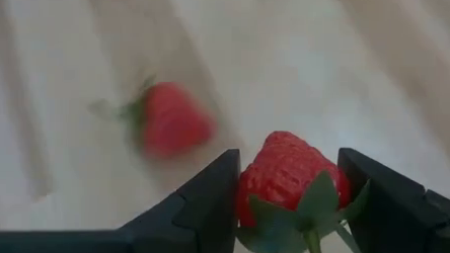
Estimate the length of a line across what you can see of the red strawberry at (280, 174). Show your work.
Real size: about 2.7 cm
Edge pixels: (239, 183), (335, 164)
Size in pixels = sqrt((335 - 239)^2 + (183 - 164)^2) = 98 px
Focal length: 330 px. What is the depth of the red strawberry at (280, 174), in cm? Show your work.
Distance = focal length * real size / size in pixels = 330 * 2.7 / 98 = 9.1 cm
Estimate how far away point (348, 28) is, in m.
0.189
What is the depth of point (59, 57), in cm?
18.3
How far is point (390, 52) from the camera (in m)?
0.184
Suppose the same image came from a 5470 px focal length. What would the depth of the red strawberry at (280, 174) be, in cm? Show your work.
Distance = focal length * real size / size in pixels = 5470 * 2.7 / 98 = 150.7 cm
